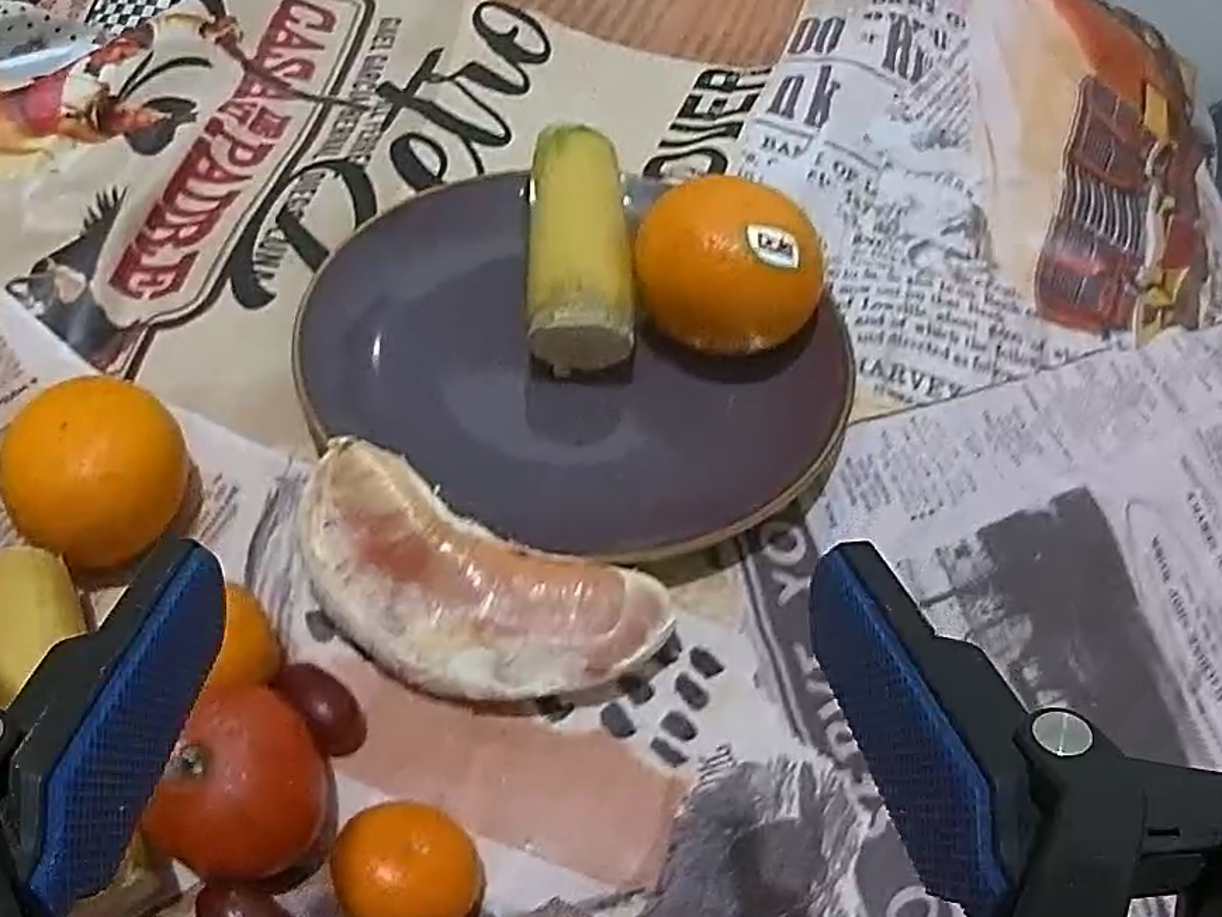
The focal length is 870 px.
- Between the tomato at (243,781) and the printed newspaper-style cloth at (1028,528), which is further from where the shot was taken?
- I think the printed newspaper-style cloth.
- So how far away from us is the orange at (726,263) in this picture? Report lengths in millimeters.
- The depth is 278 mm.
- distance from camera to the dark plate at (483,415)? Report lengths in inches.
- About 11.4 in from the camera.
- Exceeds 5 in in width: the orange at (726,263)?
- no
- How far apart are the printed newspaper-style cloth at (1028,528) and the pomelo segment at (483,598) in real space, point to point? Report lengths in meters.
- About 0.187 m.
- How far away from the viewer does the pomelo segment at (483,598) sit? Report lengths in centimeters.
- 21.9 cm.
